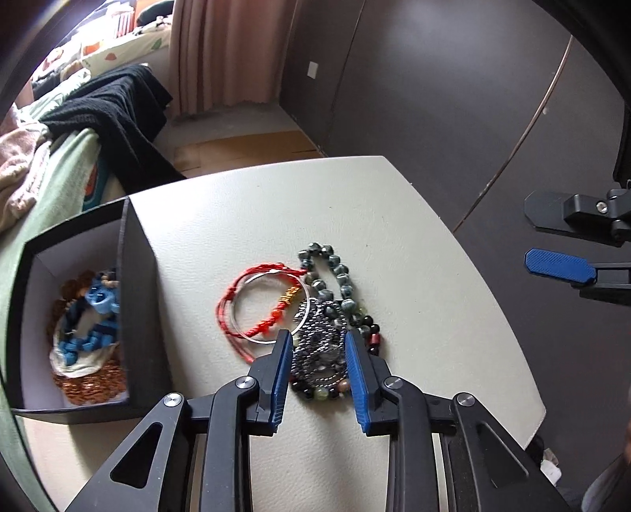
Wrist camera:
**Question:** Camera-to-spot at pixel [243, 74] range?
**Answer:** around 100.3 cm

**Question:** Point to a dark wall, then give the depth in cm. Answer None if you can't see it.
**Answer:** [434, 99], 46.2 cm

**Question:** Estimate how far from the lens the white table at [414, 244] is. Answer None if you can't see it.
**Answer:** around 20.4 cm

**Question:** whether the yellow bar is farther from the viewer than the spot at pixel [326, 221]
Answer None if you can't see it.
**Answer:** None

